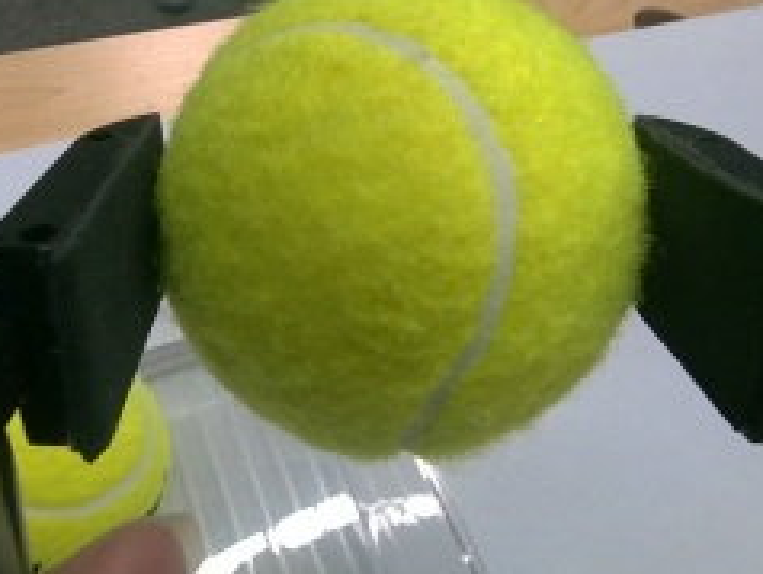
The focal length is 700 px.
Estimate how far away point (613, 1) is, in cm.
50.8
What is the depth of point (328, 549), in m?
0.22
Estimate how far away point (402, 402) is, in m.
0.09
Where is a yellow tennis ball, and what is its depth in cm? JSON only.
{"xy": [399, 206], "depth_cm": 8.0}
